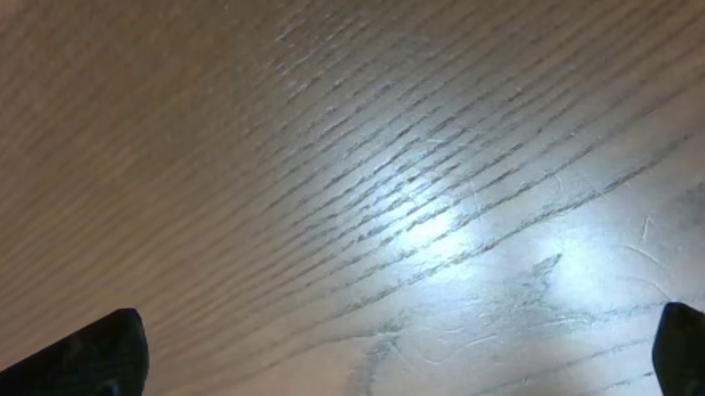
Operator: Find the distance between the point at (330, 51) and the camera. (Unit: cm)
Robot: Roughly 16.7 cm from the viewpoint.
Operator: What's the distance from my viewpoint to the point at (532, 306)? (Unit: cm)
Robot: Estimated at 20.5 cm.
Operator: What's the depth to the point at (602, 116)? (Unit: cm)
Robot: About 16.3 cm.
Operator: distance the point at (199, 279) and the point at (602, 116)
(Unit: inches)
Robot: Around 6.6 in, point to point.
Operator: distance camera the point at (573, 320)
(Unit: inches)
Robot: Estimated at 8.1 in.
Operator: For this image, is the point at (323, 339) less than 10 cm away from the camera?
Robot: nope
